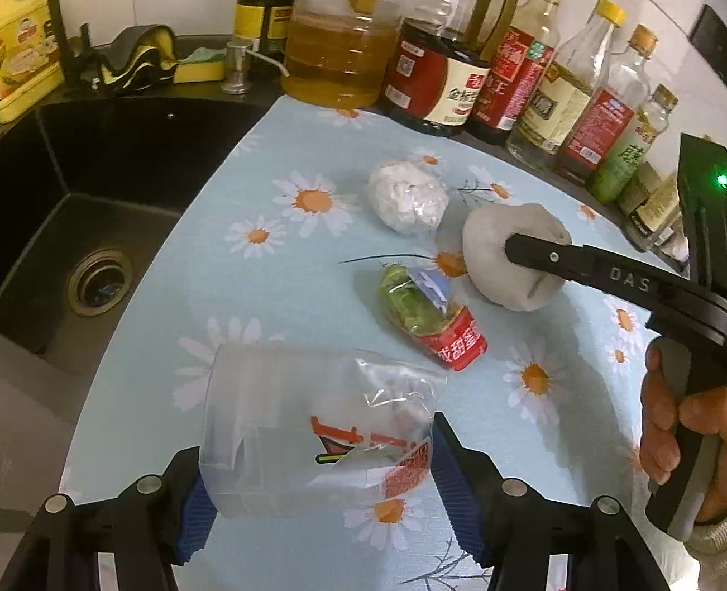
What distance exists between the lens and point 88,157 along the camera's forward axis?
1.172 feet

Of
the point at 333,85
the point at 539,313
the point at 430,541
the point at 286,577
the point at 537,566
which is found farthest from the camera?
the point at 333,85

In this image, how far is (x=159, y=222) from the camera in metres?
0.426

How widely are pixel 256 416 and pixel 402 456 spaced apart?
0.047 m

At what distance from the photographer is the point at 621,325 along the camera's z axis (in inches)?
10.24

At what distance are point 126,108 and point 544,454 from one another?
0.528 m

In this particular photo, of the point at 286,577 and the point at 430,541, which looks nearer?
the point at 286,577

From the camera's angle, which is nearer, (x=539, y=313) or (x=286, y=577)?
(x=286, y=577)

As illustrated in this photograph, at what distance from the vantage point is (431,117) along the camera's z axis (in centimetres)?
31.9

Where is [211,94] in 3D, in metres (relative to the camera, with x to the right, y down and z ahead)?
(-0.160, -0.229, 0.309)

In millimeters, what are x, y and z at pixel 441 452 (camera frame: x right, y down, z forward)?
(25, 47, 96)

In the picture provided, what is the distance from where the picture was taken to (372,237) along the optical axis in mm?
233

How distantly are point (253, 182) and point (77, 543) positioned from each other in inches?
9.46

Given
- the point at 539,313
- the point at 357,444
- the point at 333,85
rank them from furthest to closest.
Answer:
the point at 333,85
the point at 539,313
the point at 357,444

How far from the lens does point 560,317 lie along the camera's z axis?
9.45 inches

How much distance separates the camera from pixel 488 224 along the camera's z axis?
0.212 meters

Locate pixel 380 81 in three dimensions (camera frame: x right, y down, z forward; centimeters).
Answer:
(2.3, -23.6, 32.7)

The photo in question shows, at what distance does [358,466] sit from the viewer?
8.5cm

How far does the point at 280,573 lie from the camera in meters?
0.114

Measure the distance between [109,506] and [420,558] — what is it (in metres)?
0.143

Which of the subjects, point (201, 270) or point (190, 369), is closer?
point (190, 369)

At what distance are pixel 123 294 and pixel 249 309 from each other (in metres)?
0.303
